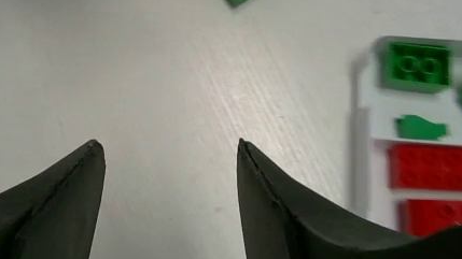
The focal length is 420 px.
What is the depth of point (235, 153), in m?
0.346
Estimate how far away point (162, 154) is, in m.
0.351
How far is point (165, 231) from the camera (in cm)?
33.7
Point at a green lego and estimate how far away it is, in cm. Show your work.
Pixel: (418, 68)
Edge pixels: (382, 65), (449, 70)
Apparent size = sqrt((449 - 382)^2 + (70 - 65)^2) = 67 px
Physical size: about 5.0 cm
Distance from the camera = focal length * physical size / apparent size = 420 * 5.0 / 67 = 31.3 cm
